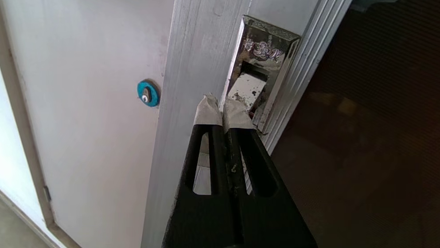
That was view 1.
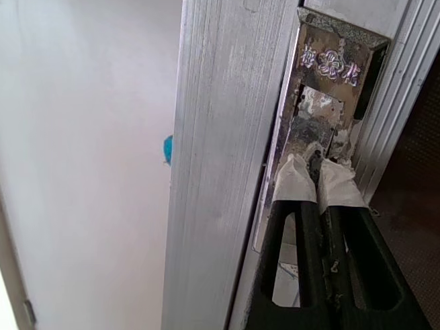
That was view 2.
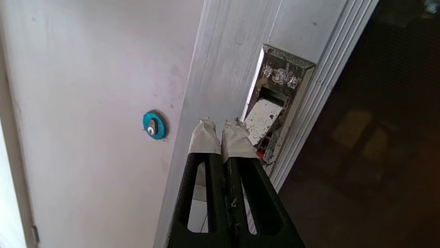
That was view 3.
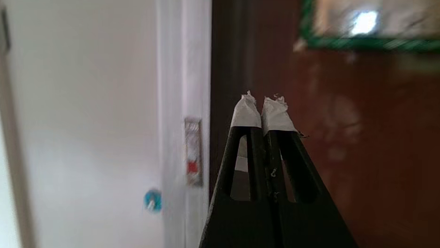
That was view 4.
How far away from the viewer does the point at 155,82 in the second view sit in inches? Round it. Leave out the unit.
20

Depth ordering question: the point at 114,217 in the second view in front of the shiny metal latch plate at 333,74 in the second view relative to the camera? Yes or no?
No.

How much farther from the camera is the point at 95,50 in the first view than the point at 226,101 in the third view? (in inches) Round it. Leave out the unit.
13

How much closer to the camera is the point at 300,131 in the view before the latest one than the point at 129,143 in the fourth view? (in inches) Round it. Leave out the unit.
22

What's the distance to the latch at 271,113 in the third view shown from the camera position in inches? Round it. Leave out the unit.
7

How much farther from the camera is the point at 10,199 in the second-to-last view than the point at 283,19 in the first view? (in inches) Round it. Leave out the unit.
34

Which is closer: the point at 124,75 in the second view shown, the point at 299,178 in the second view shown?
point at 299,178 in the second view shown

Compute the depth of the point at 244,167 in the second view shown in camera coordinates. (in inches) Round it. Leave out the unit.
7

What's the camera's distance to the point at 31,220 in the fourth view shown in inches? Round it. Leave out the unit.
40

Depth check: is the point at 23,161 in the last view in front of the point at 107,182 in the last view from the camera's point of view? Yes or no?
No.

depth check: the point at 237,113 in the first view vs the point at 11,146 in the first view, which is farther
point at 11,146 in the first view

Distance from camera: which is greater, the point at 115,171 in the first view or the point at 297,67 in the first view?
point at 115,171 in the first view

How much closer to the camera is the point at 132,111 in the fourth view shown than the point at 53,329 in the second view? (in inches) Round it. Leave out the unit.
14

